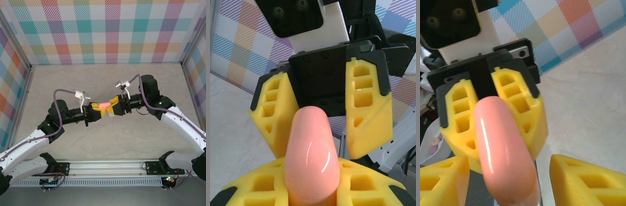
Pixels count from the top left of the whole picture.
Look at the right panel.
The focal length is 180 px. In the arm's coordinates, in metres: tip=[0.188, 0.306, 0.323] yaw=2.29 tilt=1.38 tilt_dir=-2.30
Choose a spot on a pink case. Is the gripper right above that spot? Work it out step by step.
Pink case: at (503, 155)
Where the gripper would land: (509, 164)
Error right in the picture: about 0.013 m, ignoring height (the point only appears left of the landing spot because of the viewpoint)
Error up in the picture: about -0.011 m, ignoring height (the point only appears above the landing spot because of the viewpoint)
Picture right, in the arm's axes = (cos(yaw), sin(yaw)) = (cos(2.29), sin(2.29)) = (-0.659, 0.752)
Picture up, in the arm's axes = (-sin(yaw), cos(yaw)) = (-0.752, -0.659)
Move = error right * picture right + error up * picture up = 0.013 * (-0.659, 0.752) + (-0.011) * (-0.752, -0.659) = (0.000, 0.017) m
Target = tip + move = (0.188, 0.306) + (0.000, 0.017) = (0.188, 0.323) m
Distance to move = sqrt(0.000^2 + 0.017^2) = 0.017 m
Lined up (within 0.02 m)? 0.017 < 0.02, so yes
